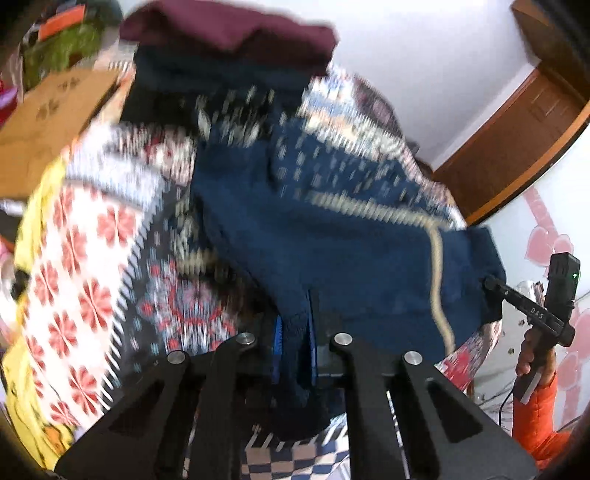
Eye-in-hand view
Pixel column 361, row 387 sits 2.1 in from the camera.
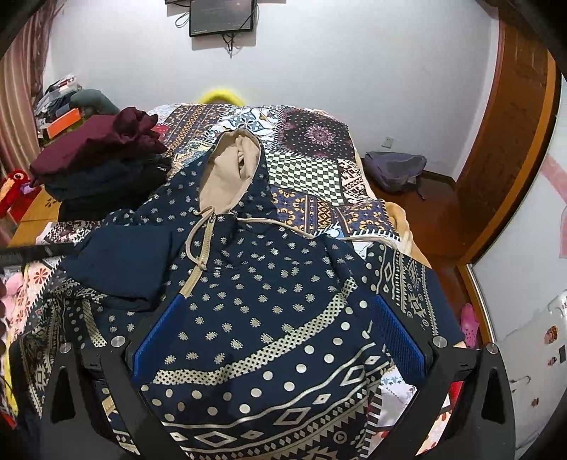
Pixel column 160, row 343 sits 2.9 in from the camera.
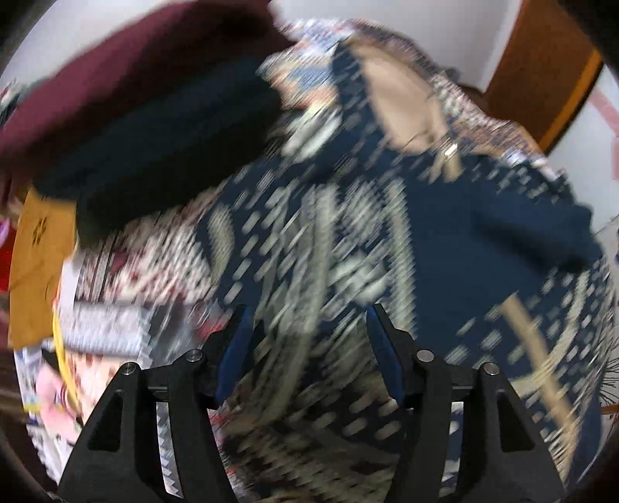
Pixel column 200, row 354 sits 2.9 in from the camera.
